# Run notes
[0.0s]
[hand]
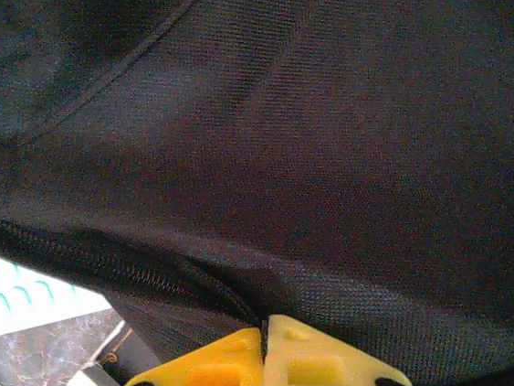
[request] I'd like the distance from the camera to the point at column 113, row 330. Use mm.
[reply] About 228 millimeters
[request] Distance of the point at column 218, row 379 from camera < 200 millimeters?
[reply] Yes
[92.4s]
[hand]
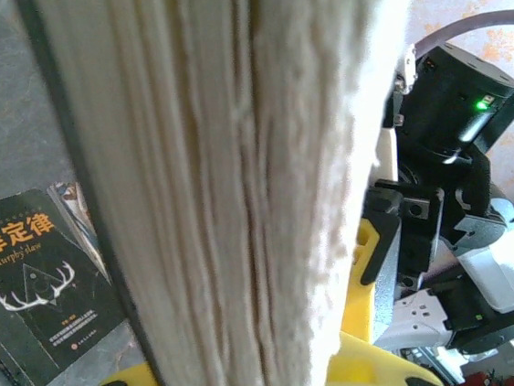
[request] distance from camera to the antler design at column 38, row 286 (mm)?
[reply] About 405 millimeters
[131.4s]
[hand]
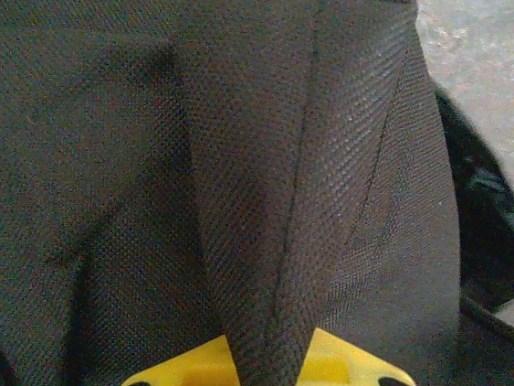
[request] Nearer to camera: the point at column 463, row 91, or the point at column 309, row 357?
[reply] The point at column 309, row 357
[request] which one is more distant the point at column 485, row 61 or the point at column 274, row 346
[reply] The point at column 485, row 61
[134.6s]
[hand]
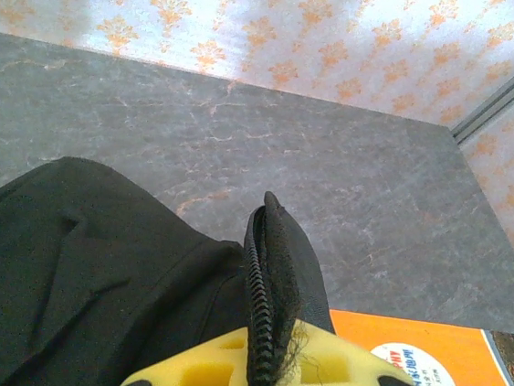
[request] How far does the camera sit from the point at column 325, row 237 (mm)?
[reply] About 535 millimeters
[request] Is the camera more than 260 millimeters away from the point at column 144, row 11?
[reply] Yes
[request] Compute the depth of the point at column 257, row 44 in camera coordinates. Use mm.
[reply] About 611 millimeters
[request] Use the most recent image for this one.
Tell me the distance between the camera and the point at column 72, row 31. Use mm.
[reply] About 547 millimeters
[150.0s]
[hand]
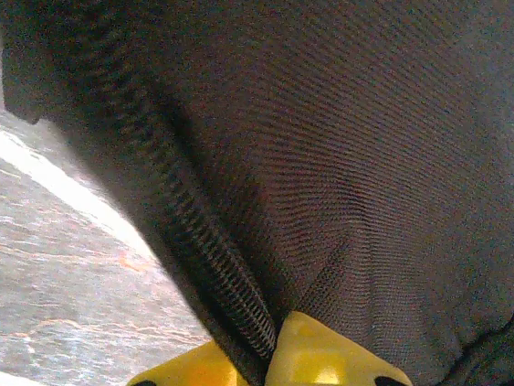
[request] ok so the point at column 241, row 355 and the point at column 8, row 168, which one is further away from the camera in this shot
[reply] The point at column 8, row 168
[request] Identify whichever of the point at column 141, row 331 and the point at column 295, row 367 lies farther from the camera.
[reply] The point at column 141, row 331
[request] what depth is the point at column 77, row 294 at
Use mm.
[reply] About 170 millimeters
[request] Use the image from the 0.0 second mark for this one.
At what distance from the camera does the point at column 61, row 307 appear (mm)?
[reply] About 213 millimeters
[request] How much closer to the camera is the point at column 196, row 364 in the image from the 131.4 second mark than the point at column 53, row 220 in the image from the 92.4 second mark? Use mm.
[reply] 406 millimeters
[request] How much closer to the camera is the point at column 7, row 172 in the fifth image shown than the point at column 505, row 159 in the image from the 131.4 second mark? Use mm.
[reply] 354 millimeters
